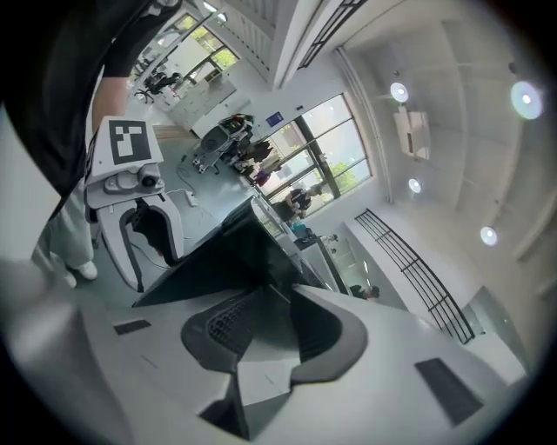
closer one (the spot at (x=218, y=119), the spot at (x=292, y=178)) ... spot at (x=218, y=119)
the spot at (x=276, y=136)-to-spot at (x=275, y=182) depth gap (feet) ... 3
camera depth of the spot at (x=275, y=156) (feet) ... 13
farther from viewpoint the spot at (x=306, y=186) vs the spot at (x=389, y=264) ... spot at (x=306, y=186)
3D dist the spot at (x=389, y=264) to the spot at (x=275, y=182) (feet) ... 16
